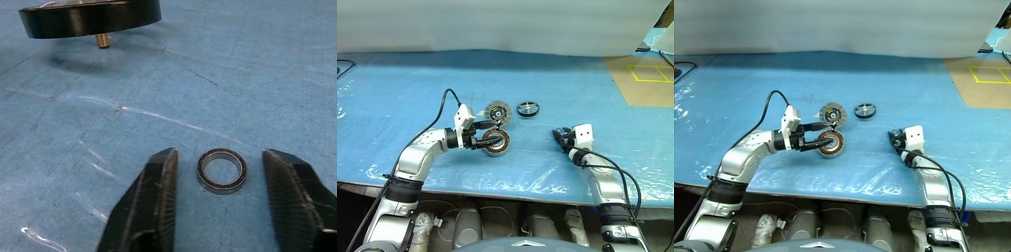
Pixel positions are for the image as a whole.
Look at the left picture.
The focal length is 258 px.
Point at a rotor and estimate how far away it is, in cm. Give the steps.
Position in the image: (90, 15)
Endpoints: (20, 8), (150, 24)
Size in pixels = √((150 − 20)² + (24 − 8)²) = 131 px
Physical size ≈ 7.4 cm
Distance from the camera = focal length × physical size ÷ size in pixels = 258 × 7.4 ÷ 131 = 14.6 cm
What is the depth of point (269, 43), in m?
0.183
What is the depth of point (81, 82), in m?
0.152
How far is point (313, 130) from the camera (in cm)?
12.4
